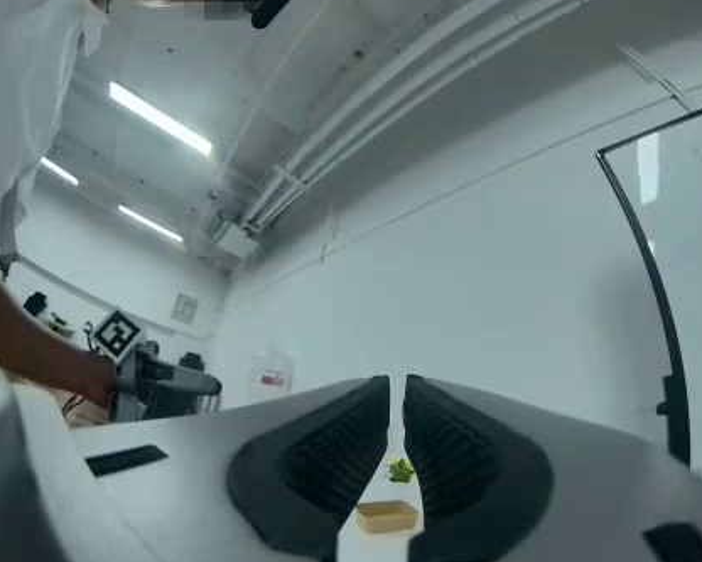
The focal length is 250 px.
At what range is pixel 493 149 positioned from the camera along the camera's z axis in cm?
114.9

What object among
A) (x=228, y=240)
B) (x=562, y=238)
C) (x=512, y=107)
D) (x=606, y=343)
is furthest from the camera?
(x=228, y=240)

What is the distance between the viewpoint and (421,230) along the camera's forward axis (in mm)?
1394

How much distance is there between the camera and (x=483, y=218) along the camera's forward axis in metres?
1.064

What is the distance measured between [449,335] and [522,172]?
842mm

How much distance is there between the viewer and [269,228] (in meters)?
4.251

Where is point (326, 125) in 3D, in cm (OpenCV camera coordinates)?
(-22.0, -113.9, 169.1)

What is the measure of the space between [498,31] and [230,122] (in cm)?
312.7

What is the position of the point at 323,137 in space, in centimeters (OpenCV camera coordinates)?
(-25.1, -110.1, 180.0)

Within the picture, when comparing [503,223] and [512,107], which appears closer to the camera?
[503,223]

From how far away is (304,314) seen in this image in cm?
215.2

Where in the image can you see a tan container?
[387, 518]

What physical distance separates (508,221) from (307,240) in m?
2.190

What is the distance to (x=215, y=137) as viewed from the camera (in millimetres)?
3013

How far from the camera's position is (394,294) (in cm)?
137.9

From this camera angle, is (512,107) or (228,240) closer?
(512,107)

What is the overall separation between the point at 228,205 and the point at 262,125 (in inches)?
54.20

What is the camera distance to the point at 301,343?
6.636ft
